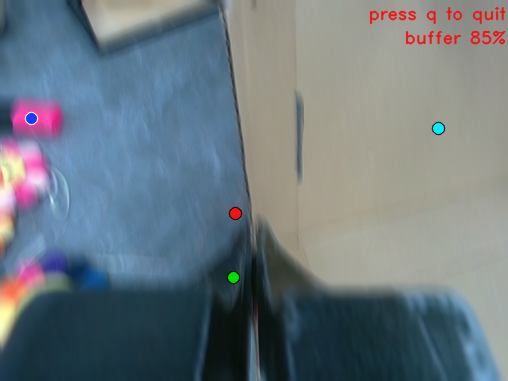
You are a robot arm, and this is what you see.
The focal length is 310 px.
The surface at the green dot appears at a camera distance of 8.6 cm.
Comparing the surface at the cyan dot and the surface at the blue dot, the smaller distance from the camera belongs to the surface at the cyan dot.
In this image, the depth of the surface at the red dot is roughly 26.9 cm.
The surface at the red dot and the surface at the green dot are 18.3 cm apart.
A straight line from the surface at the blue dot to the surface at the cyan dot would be 33.7 cm long.
